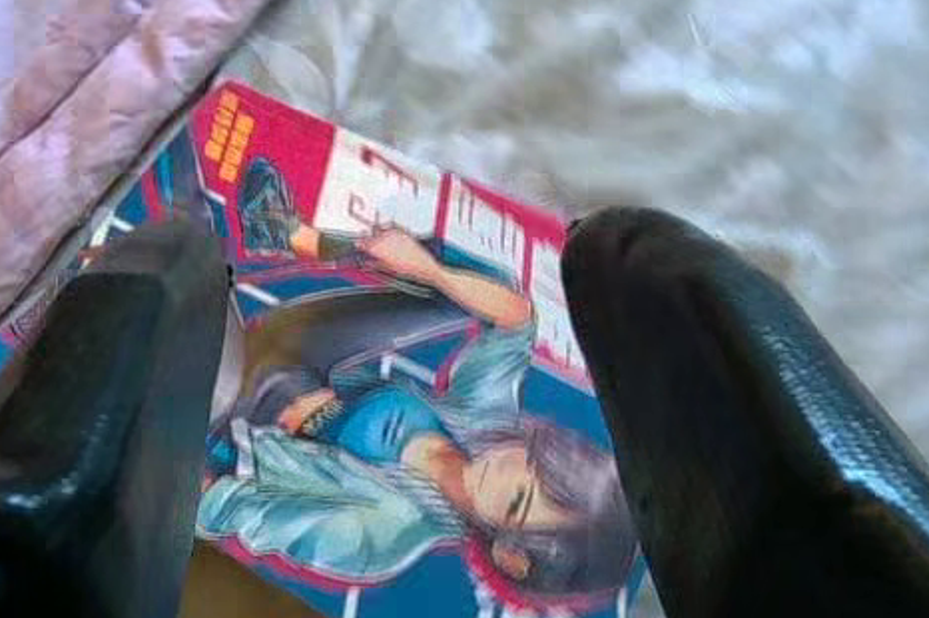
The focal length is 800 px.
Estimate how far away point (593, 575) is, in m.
0.209
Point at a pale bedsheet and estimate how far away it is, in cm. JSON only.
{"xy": [776, 48], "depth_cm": 30.6}
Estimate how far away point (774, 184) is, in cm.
27.7
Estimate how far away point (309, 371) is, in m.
0.241
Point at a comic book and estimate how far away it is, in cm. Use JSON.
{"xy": [411, 471], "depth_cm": 22.5}
